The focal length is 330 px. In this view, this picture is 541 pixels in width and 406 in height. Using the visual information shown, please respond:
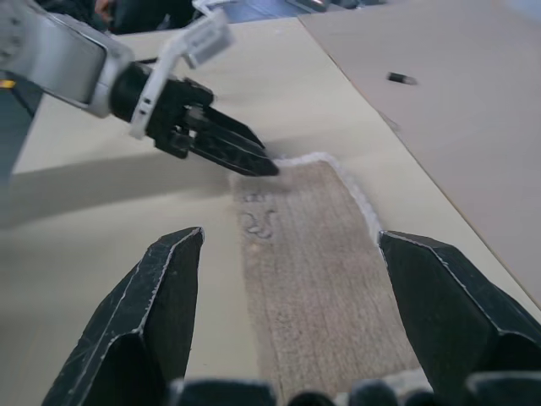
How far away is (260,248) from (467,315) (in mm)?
196

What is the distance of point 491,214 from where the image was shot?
0.283 m

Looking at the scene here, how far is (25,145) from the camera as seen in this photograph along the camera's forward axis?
1.153 ft

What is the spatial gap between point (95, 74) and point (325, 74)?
30.1cm

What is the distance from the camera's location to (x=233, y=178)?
308 millimetres

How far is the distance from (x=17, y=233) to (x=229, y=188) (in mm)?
178

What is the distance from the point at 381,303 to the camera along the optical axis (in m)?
0.222

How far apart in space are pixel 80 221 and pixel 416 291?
276 mm

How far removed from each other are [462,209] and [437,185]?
0.031m

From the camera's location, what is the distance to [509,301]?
0.204 ft

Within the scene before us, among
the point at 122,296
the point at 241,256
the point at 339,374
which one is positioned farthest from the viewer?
the point at 241,256

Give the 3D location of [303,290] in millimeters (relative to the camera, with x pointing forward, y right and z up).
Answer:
(229, 26, -60)

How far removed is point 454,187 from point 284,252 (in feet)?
0.573

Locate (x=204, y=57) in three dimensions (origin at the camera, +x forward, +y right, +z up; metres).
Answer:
(0.264, -0.049, 0.116)

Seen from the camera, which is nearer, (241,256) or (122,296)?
(122,296)

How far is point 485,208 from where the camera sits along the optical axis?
0.287 m

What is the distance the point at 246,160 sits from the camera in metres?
0.281

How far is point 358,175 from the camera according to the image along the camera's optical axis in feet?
1.020

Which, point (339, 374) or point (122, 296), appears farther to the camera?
point (339, 374)

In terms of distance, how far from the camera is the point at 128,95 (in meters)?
0.258

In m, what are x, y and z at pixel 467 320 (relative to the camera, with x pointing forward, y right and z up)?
(0.064, 0.039, -0.023)

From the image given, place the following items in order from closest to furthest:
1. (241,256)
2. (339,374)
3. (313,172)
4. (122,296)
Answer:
(122,296) < (339,374) < (241,256) < (313,172)

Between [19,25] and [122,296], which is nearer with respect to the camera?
[122,296]
